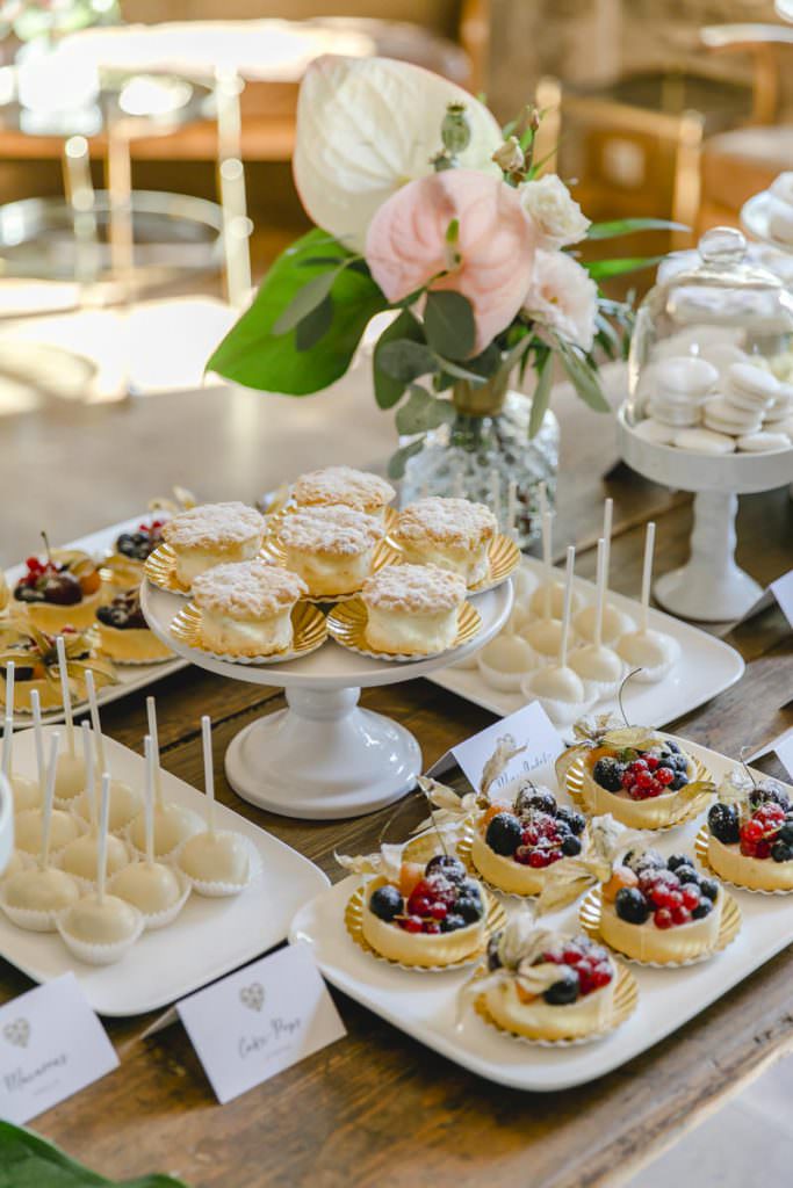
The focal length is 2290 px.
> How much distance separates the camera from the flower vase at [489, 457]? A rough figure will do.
182 cm
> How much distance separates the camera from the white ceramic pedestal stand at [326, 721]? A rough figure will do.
152 cm
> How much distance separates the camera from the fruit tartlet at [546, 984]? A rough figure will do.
126 cm
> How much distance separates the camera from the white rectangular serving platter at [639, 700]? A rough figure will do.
163 cm
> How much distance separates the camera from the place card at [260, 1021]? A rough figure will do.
129 cm
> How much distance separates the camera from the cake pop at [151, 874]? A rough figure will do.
137 cm
